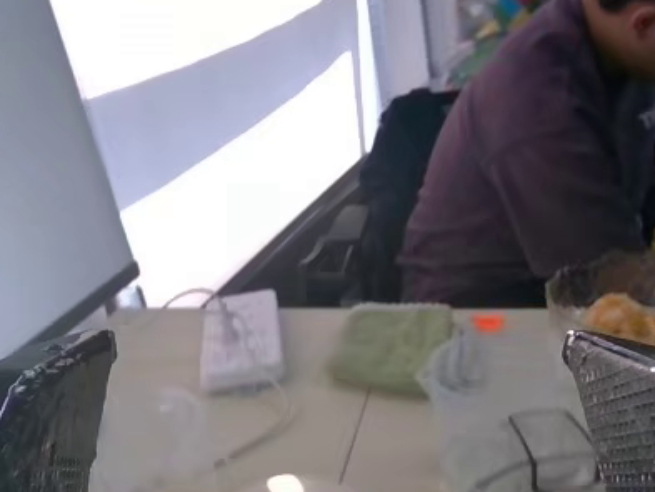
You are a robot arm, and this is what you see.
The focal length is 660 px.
> Report the depth value at the person located at <547, 147>. Use a full sentence.
In camera coordinates, the person located at <547, 147> has a depth of 88.8cm.
> What distance separates the spot at pixel <25, 382> from the spot at pixel <602, 432>? Use a full sentence.
The distance of the spot at pixel <25, 382> from the spot at pixel <602, 432> is about 7.8cm.
> How much distance separates the camera from the spot at pixel <25, 382>? Use a full sentence.
Seen from the camera, the spot at pixel <25, 382> lies at a depth of 7.1cm.
> What is the distance between the camera and the spot at pixel <640, 120>? Use a full sentence.
The spot at pixel <640, 120> has a depth from the camera of 96.3cm.
> Need depth of the spot at pixel <329, 351> from the camera. Use a full sentence.
The camera sees the spot at pixel <329, 351> at a depth of 72.1cm.
